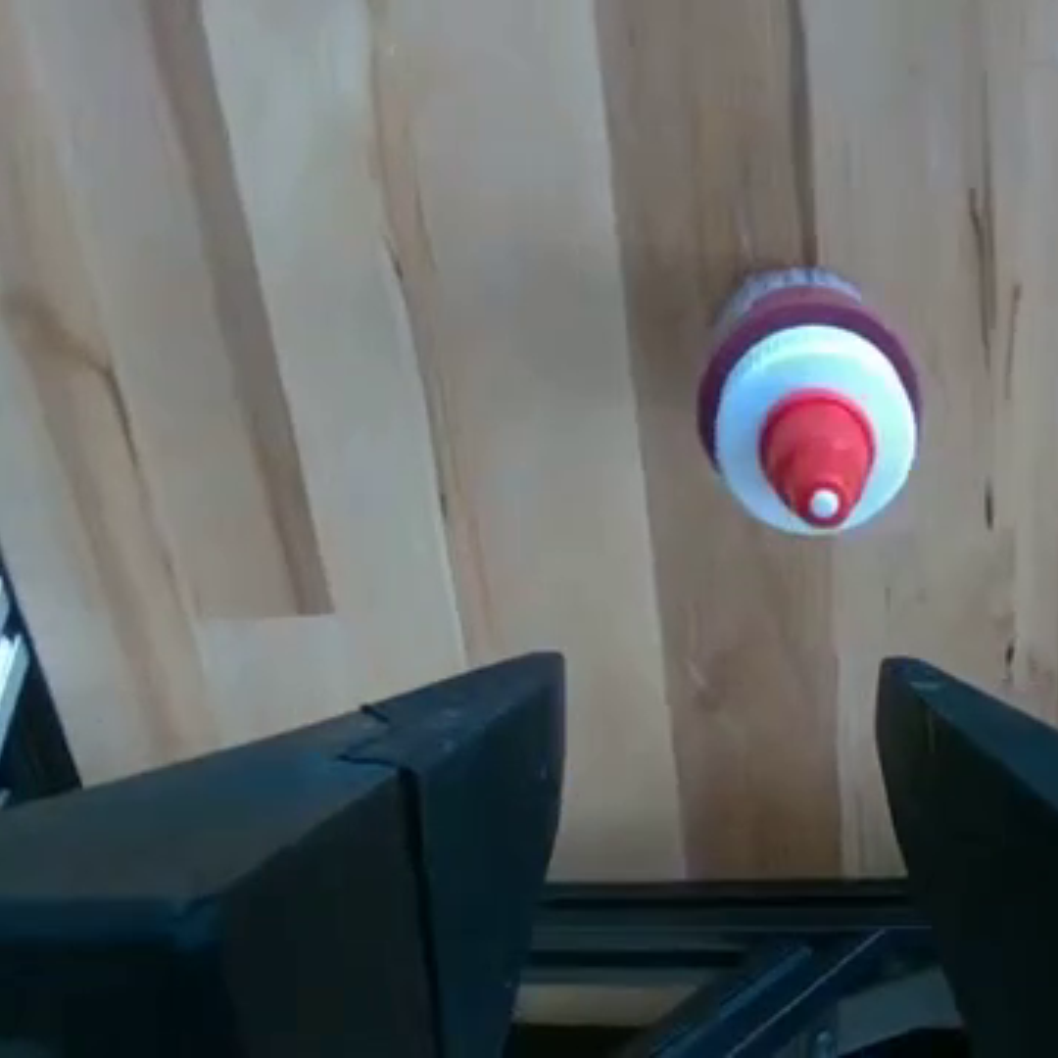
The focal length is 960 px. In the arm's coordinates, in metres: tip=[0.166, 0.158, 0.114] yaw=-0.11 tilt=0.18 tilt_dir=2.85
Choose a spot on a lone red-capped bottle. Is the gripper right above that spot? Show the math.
Lone red-capped bottle: at (806, 427)
Where the gripper would land: (779, 442)
Error right in the picture ≈ 0.006 m
Error up in the picture ≈ 0.026 m
Picture right, in the arm's axes = (cos(yaw), sin(yaw)) = (cos(-0.11), sin(-0.11)) = (0.994, -0.110)
Picture up, in the arm's axes = (-sin(yaw), cos(yaw)) = (0.110, 0.994)
Move = error right × picture right + error up × picture up = 0.006 × (0.994, -0.110) + 0.026 × (0.110, 0.994) = (0.009, 0.025) m
Target = tip + move = (0.166, 0.158) + (0.009, 0.025) = (0.175, 0.183) m
Distance to move = √(0.009² + 0.025²) = 0.027 m
Lined up (within 0.02 m)? 0.027 ≥ 0.02, so no
